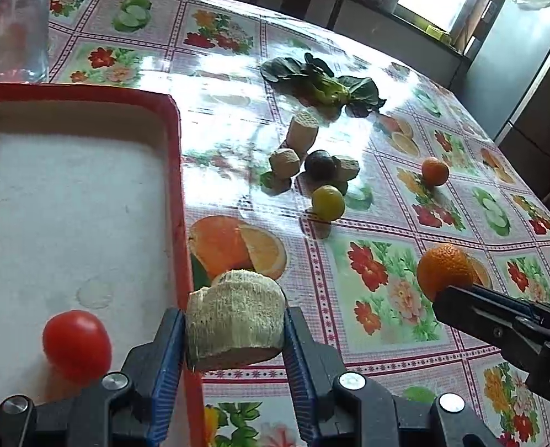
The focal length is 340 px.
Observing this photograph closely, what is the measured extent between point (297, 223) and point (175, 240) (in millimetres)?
102

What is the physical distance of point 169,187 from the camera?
0.730 ft

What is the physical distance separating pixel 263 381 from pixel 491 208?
15.83 inches

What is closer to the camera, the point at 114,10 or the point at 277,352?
the point at 277,352

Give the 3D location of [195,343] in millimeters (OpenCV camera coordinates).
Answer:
(-25, 38, 102)

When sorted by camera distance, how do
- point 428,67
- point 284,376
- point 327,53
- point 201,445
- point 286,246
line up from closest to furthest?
point 201,445, point 284,376, point 286,246, point 327,53, point 428,67

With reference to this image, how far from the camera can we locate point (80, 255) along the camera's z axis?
169 millimetres

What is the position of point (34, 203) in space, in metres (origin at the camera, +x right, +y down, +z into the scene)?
(-0.152, -0.013, 0.177)

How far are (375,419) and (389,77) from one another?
23.39 inches

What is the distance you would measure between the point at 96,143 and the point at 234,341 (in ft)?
0.677

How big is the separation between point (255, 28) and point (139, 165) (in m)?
0.336

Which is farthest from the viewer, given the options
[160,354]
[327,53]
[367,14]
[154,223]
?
[367,14]

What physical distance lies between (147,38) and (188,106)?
0.473 ft

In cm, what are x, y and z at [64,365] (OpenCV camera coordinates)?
(-8.6, 6.0, 11.3)

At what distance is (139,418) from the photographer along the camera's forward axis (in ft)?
0.221

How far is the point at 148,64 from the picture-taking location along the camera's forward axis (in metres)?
0.336

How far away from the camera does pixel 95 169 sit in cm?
21.4

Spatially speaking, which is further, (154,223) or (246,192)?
(246,192)

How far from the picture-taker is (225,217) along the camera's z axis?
23.3cm

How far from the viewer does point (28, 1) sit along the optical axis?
0.181m

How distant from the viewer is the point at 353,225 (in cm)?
27.9

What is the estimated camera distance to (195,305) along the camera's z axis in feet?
0.352
